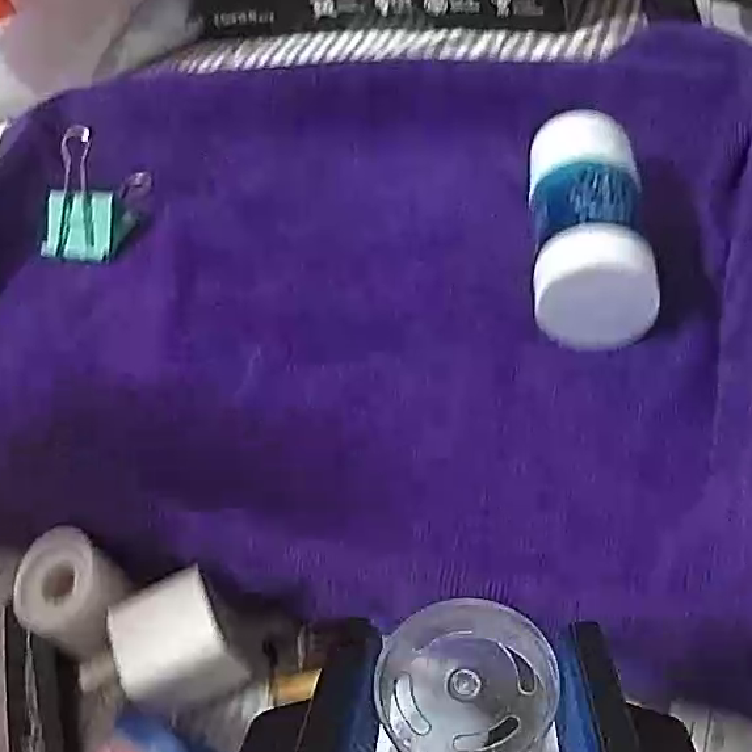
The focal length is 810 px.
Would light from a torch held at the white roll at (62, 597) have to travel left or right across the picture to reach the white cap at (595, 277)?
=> right
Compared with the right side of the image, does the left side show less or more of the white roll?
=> more
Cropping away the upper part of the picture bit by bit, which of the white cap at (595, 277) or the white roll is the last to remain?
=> the white roll
